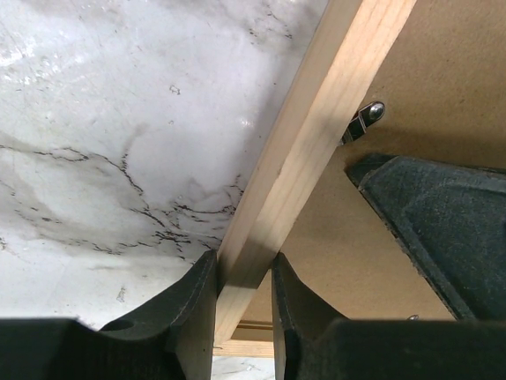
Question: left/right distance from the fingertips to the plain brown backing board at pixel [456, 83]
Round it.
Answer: 3 inches right, roughly.

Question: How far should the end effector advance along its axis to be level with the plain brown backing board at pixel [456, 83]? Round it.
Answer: 1 inch forward.

